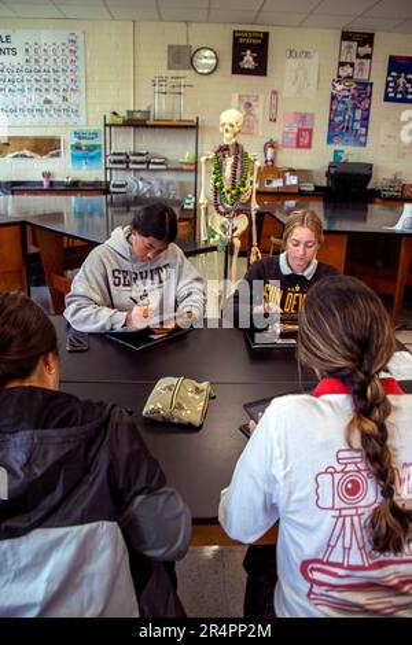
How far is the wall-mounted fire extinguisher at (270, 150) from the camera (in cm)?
642.6
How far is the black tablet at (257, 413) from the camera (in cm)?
140.2
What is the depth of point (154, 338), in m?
1.85
